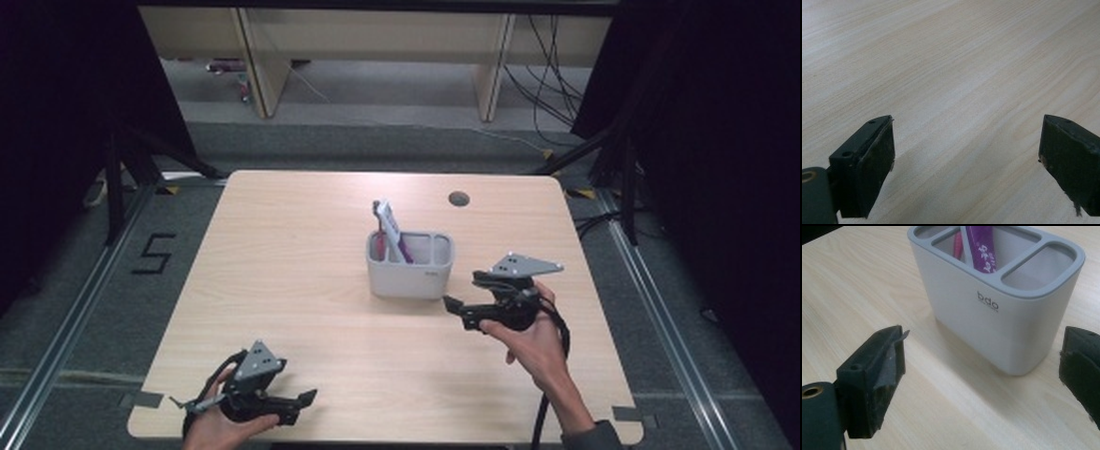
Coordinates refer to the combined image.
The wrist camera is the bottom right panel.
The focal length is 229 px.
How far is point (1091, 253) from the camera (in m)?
0.349
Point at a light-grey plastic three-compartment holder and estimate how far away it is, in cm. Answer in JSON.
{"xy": [991, 308], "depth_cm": 17.2}
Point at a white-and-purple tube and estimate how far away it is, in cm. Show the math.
Pixel: (977, 233)
Edges: (961, 236), (992, 233)
Size in pixels = √((992 - 961)² + (236 - 233)²) = 31 px
Actual size ≈ 2.9 cm
Depth = focal length · actual size / size in pixels = 229 · 2.9 / 31 = 21.4 cm
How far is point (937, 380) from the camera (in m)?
0.237
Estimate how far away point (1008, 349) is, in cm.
19.6
